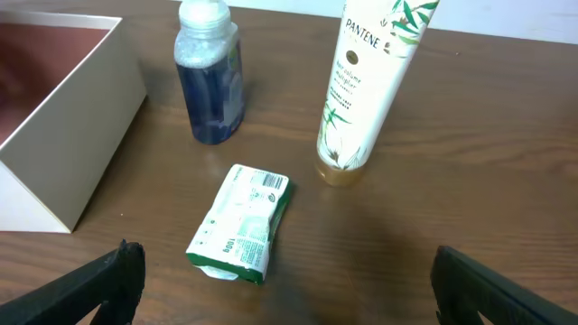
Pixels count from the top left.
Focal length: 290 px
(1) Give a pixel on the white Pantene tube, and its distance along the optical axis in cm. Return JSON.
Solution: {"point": [370, 81], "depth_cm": 19.0}
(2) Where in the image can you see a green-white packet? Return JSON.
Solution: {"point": [241, 224]}
